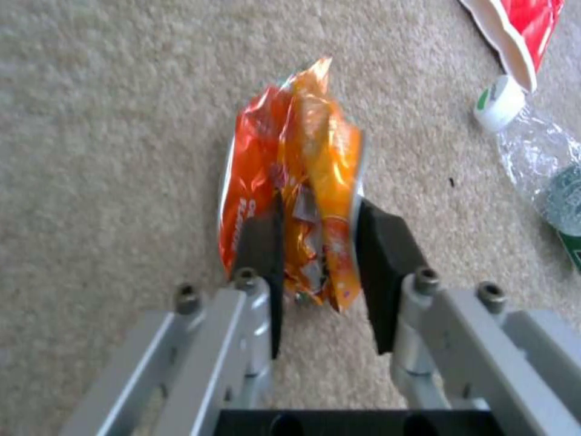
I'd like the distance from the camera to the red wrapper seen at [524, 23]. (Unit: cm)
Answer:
About 31.7 cm from the camera.
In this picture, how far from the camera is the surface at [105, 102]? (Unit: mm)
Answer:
137 mm, roughly.
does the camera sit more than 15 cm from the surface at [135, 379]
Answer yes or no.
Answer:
no
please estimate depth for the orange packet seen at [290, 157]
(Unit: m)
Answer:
Around 0.126 m.
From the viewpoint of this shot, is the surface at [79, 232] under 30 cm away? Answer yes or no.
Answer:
yes
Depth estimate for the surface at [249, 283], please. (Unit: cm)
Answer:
The camera is 8.3 cm from the surface at [249, 283].
